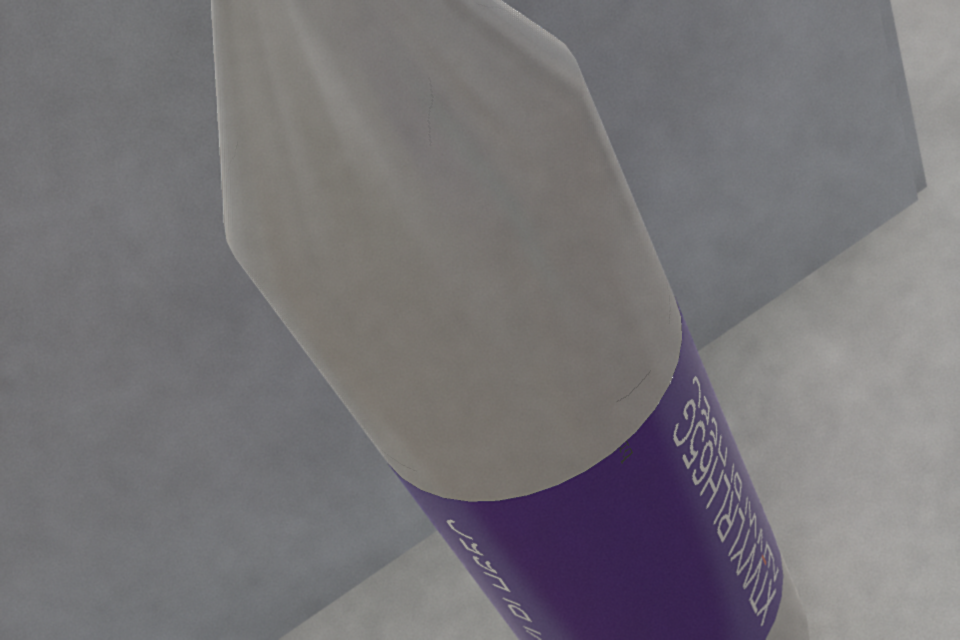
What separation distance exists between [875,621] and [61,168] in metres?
0.296

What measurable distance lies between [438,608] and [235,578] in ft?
0.262

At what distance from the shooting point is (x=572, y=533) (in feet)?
0.984

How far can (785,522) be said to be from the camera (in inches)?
17.20

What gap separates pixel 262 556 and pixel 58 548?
3.06 inches

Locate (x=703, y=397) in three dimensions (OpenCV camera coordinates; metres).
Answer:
(0.059, 0.020, 0.315)

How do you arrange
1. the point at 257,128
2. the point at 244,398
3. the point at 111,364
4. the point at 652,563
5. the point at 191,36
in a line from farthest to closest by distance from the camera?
the point at 244,398 → the point at 111,364 → the point at 191,36 → the point at 652,563 → the point at 257,128

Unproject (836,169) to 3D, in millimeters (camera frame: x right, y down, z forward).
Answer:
(145, -61, 489)

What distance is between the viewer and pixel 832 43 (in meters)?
0.453

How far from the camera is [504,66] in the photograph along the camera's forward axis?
241mm

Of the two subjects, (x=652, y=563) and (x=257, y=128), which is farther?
(x=652, y=563)

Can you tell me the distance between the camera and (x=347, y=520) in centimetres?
47.5

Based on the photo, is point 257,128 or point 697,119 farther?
point 697,119

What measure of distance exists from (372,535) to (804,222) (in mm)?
219

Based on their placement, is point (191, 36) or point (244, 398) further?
point (244, 398)

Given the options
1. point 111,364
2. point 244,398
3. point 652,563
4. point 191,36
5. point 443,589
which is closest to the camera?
point 652,563

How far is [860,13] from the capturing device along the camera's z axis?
1.482ft

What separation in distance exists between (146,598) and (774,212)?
0.288 metres

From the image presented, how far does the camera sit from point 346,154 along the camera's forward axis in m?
0.232

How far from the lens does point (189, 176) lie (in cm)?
37.3

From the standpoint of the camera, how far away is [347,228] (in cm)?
23.7

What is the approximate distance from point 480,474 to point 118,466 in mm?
184

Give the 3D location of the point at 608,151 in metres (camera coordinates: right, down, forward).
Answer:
(0.029, -0.038, 0.268)
